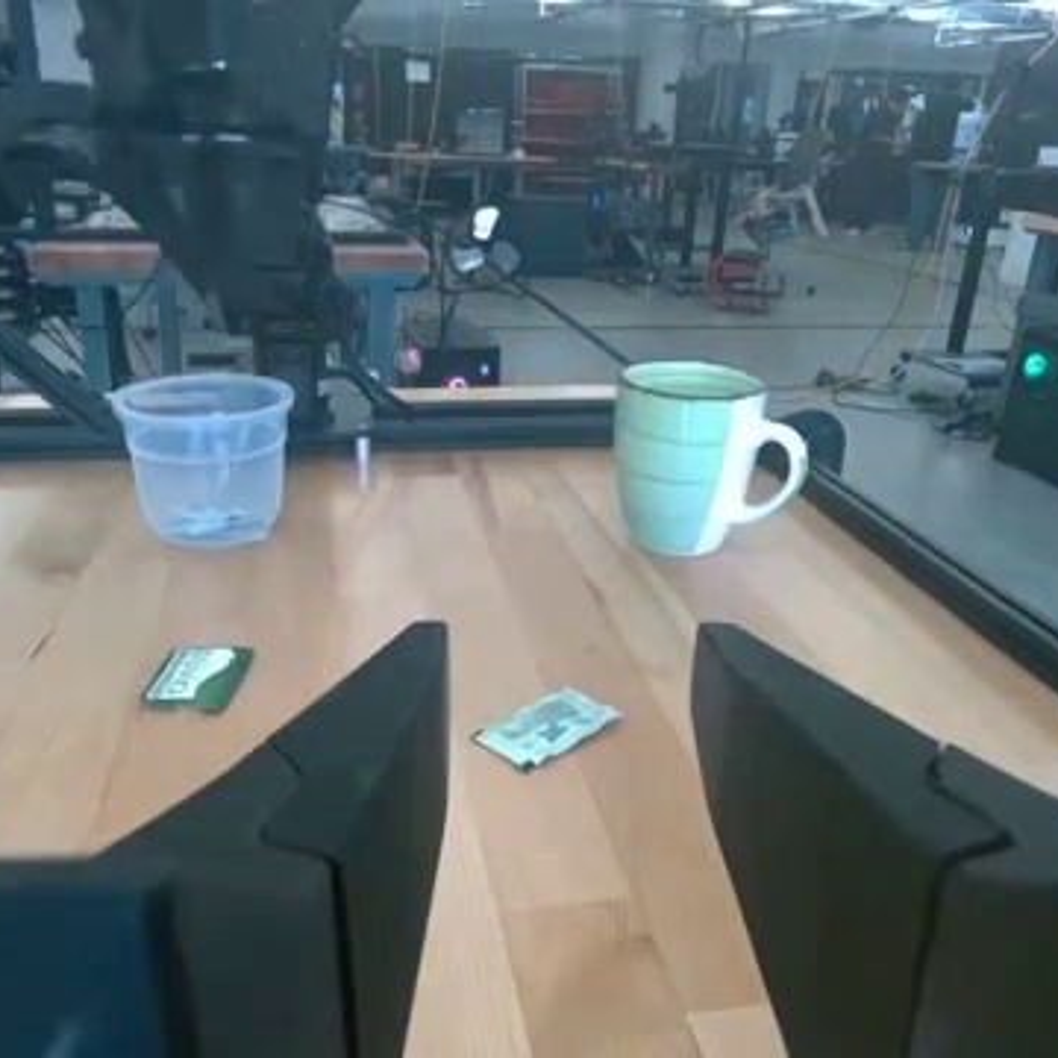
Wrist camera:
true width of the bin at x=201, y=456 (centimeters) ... 8.8
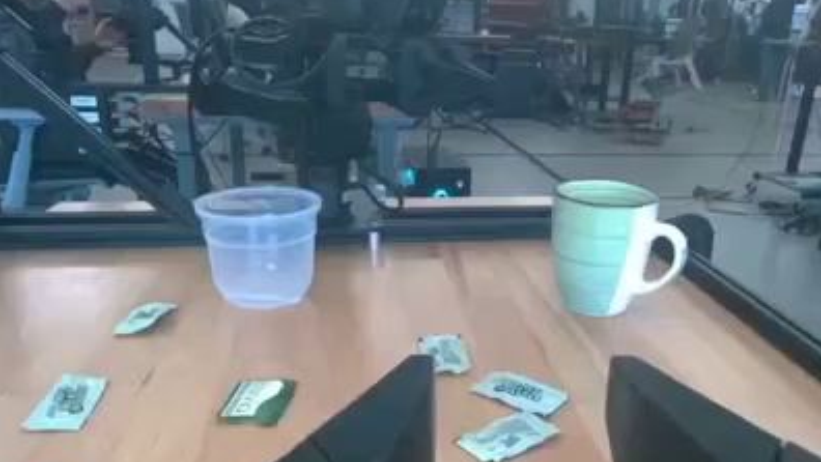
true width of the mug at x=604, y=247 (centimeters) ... 11.1
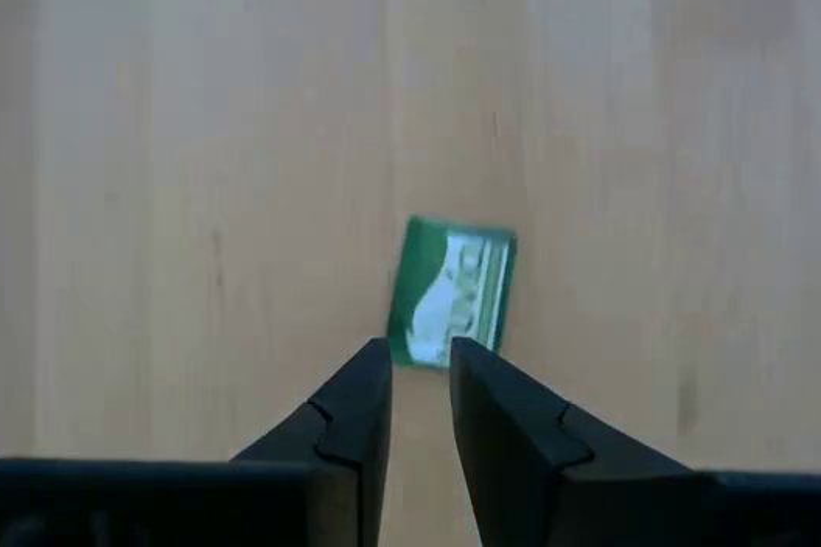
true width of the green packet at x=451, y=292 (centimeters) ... 3.9
